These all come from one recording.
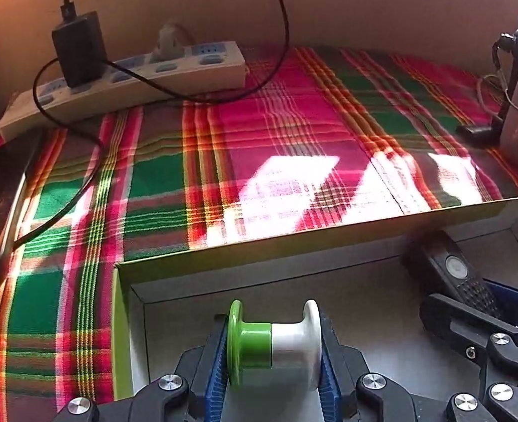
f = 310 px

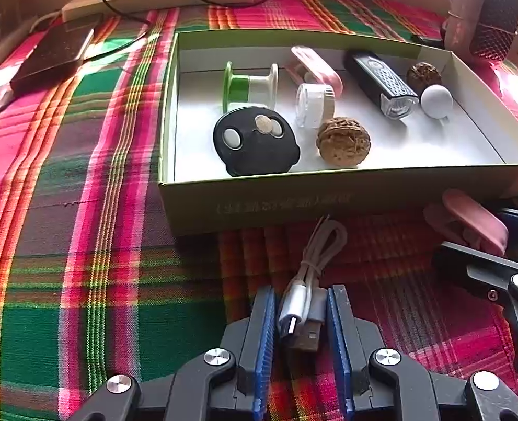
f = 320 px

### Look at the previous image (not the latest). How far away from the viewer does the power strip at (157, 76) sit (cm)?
24.3 cm

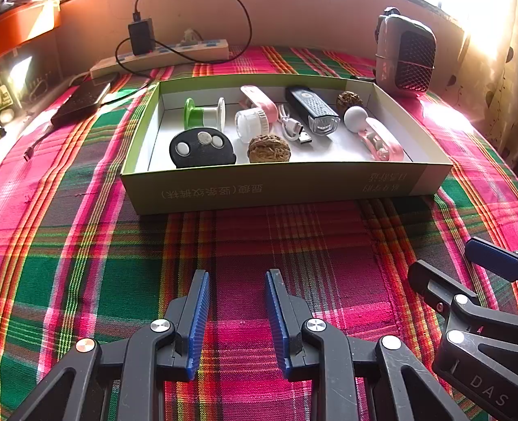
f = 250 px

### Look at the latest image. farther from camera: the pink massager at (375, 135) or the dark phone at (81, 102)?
the dark phone

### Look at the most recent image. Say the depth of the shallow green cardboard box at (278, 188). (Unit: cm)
14.8 cm

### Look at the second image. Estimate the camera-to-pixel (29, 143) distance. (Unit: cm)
18.0 cm

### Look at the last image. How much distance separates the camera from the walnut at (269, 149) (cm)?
16.5 cm

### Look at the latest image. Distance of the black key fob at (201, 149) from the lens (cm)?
16.6 cm

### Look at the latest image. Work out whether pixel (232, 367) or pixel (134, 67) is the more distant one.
pixel (134, 67)

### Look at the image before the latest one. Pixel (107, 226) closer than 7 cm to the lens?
no

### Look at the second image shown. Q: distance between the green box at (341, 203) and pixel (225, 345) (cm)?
8.4 cm

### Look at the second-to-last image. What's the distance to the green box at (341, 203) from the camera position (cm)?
14.3 cm

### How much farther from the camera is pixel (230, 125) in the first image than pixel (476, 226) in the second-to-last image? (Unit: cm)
9.7 cm

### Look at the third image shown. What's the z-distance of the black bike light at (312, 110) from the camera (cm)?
20.6 cm

